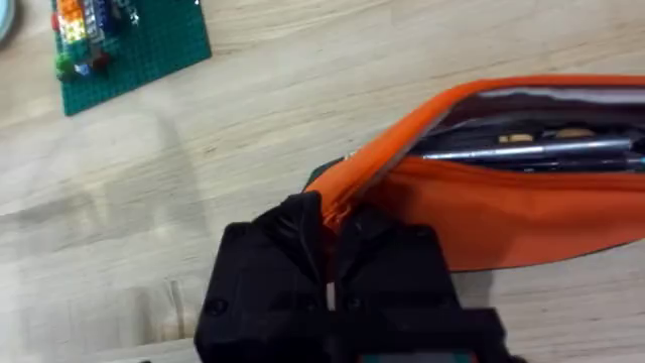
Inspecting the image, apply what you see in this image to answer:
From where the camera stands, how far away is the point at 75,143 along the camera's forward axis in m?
0.351

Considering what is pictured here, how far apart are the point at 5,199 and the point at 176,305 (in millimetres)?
221

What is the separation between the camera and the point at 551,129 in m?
0.221

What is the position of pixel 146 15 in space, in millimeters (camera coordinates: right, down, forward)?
(-170, -152, 348)

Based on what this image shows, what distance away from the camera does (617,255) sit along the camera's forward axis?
228 mm

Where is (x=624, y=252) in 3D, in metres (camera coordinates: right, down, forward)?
(0.184, 0.047, 0.227)

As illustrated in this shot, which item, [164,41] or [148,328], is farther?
[164,41]

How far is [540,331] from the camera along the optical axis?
232 mm

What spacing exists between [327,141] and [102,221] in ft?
0.708

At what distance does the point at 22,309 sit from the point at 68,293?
0.052 meters

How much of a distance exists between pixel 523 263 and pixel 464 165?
0.072m

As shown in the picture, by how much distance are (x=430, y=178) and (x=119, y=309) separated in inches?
10.91

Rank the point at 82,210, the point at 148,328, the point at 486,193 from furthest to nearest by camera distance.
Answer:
1. the point at 82,210
2. the point at 148,328
3. the point at 486,193

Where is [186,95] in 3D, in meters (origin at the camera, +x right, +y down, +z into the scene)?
(-0.124, -0.072, 0.327)

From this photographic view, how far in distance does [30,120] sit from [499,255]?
440mm

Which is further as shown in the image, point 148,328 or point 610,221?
point 148,328

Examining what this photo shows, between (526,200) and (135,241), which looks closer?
(526,200)

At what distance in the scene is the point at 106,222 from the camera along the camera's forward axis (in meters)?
0.328

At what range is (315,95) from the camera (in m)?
0.295

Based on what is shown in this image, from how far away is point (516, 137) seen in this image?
0.221 meters

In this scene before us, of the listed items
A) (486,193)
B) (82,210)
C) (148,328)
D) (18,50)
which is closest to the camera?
(486,193)

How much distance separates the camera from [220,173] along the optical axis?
30.6cm

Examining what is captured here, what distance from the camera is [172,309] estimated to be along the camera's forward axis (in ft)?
0.978
